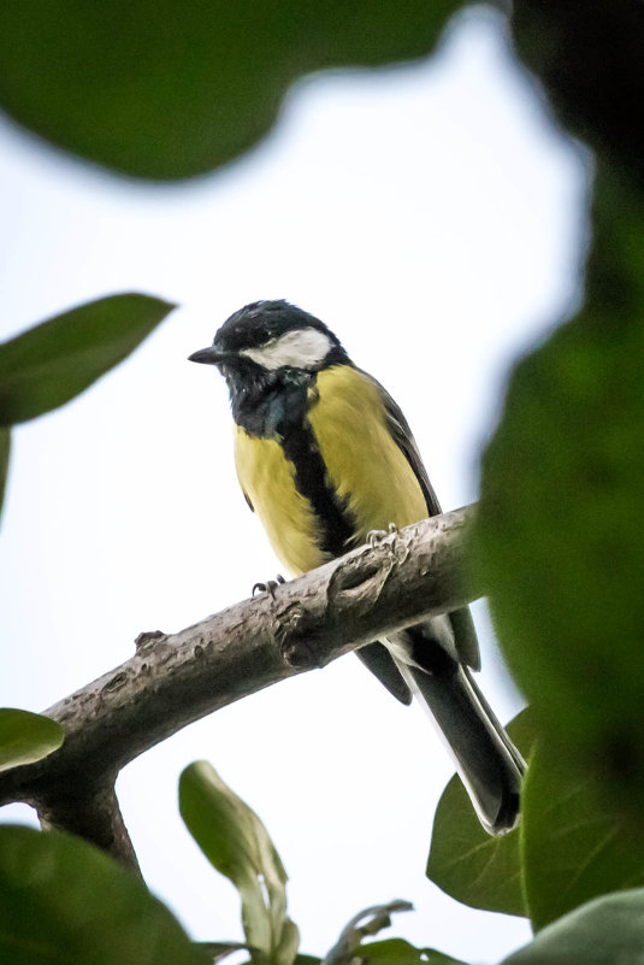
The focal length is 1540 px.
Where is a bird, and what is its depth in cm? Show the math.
Pixel: (344, 498)
Opposite edges: (247, 306), (514, 827)
Size in the image = sqrt((514 - 247)^2 + (827 - 306)^2) = 585 px
Real size ≈ 13.2 cm
Depth = focal length * real size / size in the image = 1540 * 13.2 / 585 = 34.7 cm
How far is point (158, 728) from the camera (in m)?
0.229
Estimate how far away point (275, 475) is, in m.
0.348
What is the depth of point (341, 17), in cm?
13.5
